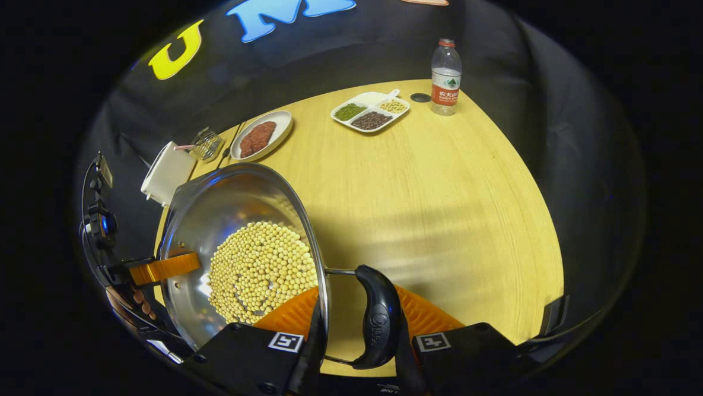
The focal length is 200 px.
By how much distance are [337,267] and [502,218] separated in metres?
0.271

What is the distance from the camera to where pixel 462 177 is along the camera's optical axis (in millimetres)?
283

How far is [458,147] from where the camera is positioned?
318mm

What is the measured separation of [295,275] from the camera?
0.561 ft

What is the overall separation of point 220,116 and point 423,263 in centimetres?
86.9

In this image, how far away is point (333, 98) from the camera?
1.737ft

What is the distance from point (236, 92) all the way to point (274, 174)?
65.6 cm

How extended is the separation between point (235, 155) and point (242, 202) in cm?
36.0

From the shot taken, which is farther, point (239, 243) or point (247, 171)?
point (239, 243)

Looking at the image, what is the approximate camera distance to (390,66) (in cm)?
47.1

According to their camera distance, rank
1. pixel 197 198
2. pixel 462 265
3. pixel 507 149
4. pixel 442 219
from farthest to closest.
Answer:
pixel 507 149 → pixel 442 219 → pixel 462 265 → pixel 197 198

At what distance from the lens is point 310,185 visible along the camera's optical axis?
1.165 feet

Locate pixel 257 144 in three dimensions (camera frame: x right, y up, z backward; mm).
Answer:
(-253, 165, -452)

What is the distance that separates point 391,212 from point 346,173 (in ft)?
0.402

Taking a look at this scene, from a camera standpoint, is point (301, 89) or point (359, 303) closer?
point (359, 303)

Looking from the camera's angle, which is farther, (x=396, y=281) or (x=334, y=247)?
(x=334, y=247)

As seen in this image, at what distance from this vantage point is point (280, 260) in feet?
0.603

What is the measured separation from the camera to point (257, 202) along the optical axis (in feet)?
0.630

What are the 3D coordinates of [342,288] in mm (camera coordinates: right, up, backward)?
(-14, -144, -239)

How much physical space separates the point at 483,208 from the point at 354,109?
1.278 feet

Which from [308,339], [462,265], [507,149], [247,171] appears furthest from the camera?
[507,149]

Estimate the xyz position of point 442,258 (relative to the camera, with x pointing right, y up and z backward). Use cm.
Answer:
(12.5, -9.3, -22.7)

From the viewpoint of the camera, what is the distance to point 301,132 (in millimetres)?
462
